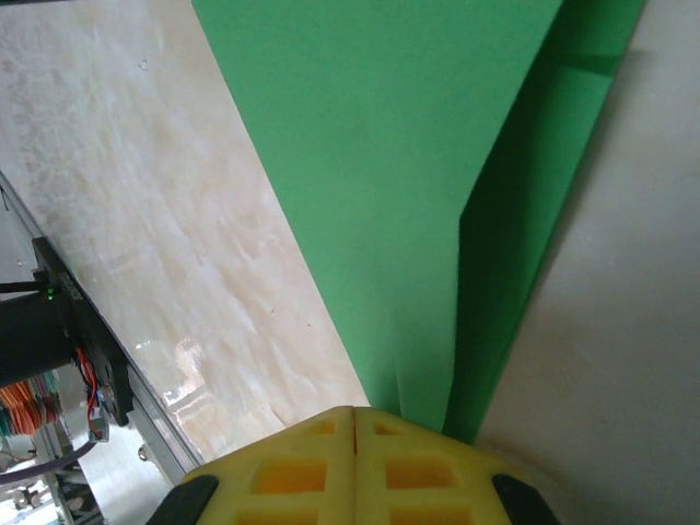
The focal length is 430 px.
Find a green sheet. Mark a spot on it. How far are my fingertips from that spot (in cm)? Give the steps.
Where the fingertips would meet: pixel (353, 429), depth ≈ 9.3 cm
Green sheet: pixel (516, 201), depth ≈ 6.4 cm
Forward = object depth - fingertip depth = 6.4 - 9.3 = -2.9 cm
Right of the fingertips ≈ 2.4 cm
Down from the fingertips ≈ -4.5 cm
Total distance = √(forward² + right² + down²) = √((-2.9)² + 2.4² + (-4.5)²) = 5.9 cm
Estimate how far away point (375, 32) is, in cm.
7.3
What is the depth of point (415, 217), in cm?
7.8
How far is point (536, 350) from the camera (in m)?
0.067
